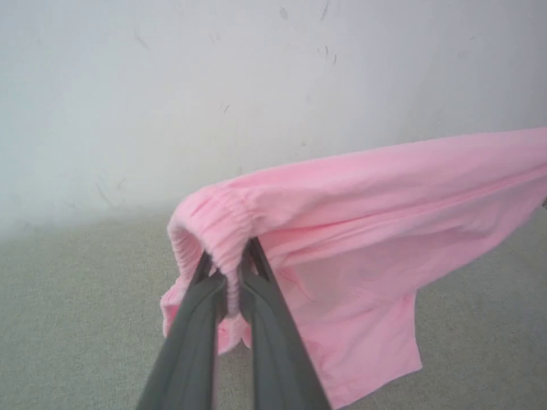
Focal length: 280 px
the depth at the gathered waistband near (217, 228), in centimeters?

8.6 cm.

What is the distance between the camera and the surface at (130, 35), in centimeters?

35.4 cm.

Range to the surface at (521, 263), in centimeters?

41.7 cm.

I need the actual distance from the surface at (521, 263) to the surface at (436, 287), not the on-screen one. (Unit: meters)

0.165 m.

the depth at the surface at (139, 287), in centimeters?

31.2 cm.

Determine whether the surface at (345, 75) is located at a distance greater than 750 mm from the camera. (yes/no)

No.

